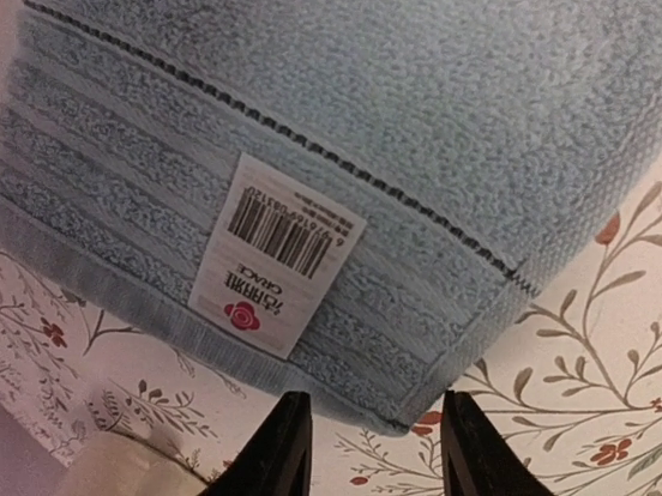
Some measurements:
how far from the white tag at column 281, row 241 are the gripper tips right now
approx. 0.049 metres

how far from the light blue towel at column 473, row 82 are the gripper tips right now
approx. 0.079 metres

